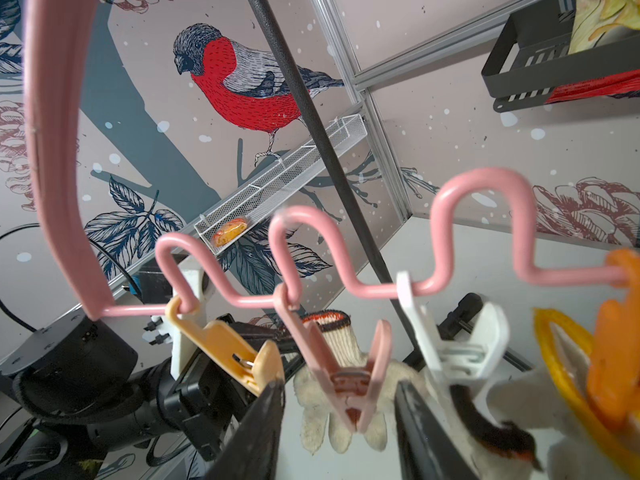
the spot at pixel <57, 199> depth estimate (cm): 9
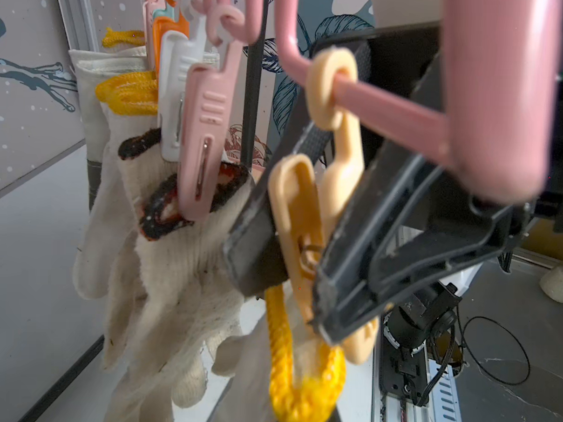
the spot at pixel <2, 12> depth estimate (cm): 60
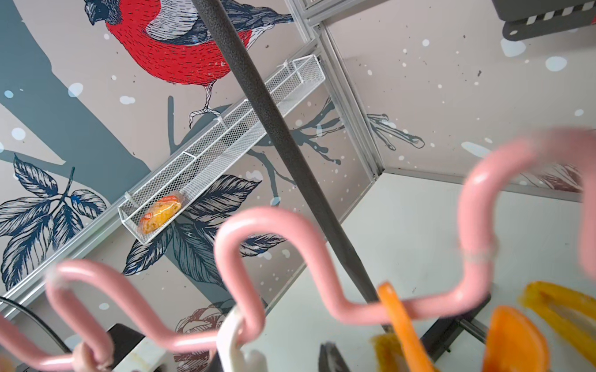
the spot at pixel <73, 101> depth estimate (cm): 46
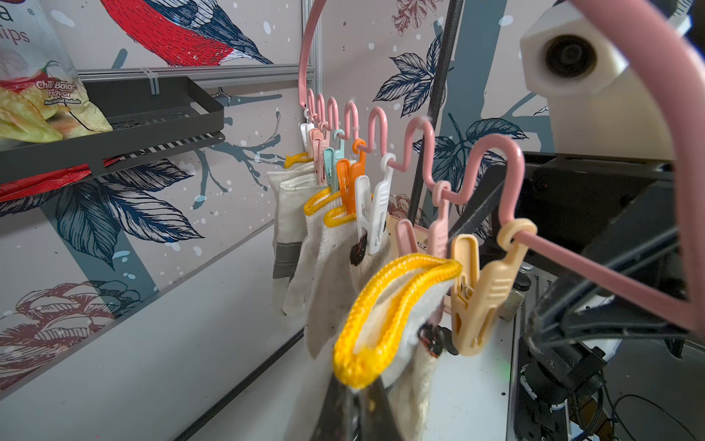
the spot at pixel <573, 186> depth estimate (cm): 14
